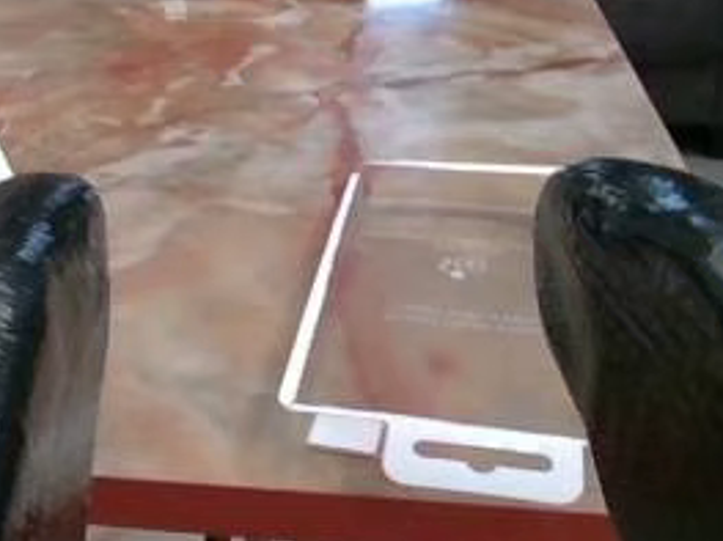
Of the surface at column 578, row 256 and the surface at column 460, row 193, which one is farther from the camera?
the surface at column 460, row 193

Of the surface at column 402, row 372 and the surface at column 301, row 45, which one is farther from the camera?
the surface at column 301, row 45

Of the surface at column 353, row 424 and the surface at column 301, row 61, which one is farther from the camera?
the surface at column 301, row 61

